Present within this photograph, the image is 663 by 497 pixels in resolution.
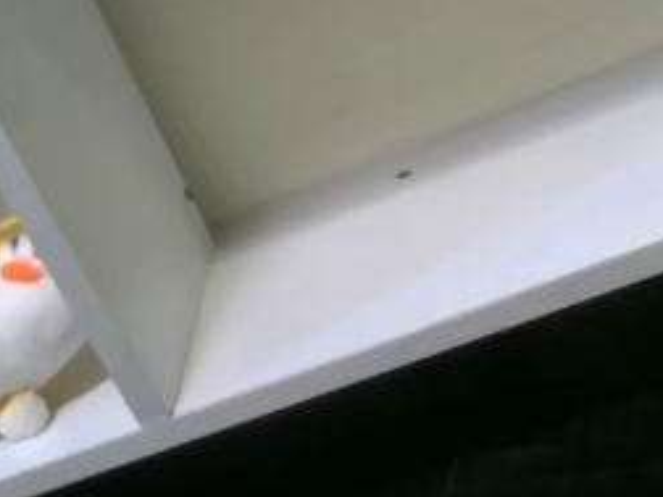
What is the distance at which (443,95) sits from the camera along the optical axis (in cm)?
48.7

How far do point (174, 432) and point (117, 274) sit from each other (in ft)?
0.208

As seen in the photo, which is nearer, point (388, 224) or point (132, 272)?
point (132, 272)

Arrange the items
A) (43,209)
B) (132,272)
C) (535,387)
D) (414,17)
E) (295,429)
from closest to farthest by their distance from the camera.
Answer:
(43,209) → (132,272) → (535,387) → (295,429) → (414,17)

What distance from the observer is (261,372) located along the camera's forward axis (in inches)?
12.74

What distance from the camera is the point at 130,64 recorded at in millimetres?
461

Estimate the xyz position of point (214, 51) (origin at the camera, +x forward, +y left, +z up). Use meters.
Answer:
(0.466, 0.062, 0.104)

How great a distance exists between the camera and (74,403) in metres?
0.362

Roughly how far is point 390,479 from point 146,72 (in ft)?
0.816

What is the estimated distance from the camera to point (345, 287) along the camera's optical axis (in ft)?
1.190

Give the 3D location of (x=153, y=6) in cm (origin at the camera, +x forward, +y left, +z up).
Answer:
(45.4, 9.2, 12.5)

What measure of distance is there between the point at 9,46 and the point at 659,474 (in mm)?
285

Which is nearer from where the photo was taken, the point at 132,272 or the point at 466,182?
the point at 132,272

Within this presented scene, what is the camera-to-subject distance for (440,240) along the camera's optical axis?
0.371m

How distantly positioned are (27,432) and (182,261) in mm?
108

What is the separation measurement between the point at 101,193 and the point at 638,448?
23.5cm

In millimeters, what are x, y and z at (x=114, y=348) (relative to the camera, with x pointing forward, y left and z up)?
(308, 78, -36)

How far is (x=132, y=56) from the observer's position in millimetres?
461

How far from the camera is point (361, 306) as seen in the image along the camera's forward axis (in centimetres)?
34.2

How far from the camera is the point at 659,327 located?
1.308 ft

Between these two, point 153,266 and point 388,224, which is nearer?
point 153,266

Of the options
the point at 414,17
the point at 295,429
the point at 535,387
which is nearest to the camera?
the point at 535,387

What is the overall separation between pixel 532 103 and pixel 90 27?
0.239m
